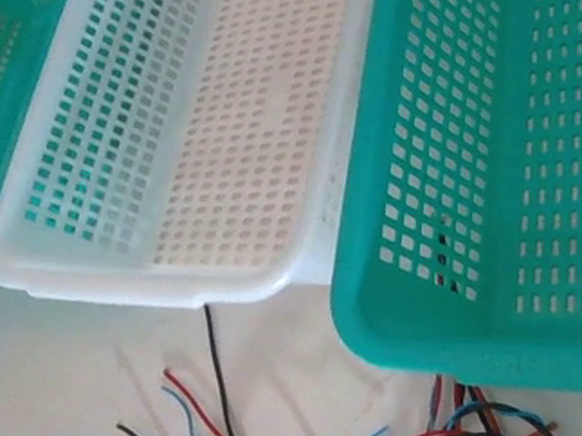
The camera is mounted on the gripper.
> depth from camera for the spot at pixel 238,386
Use cm. Just the number.
45.5
> I need to know if the spot at pixel 325,4 is closer than 34 centimeters to the camera. Answer yes or no.
No
> Identify the one closer to the camera: the spot at pixel 435,24 or the spot at pixel 76,11.
spot at pixel 435,24
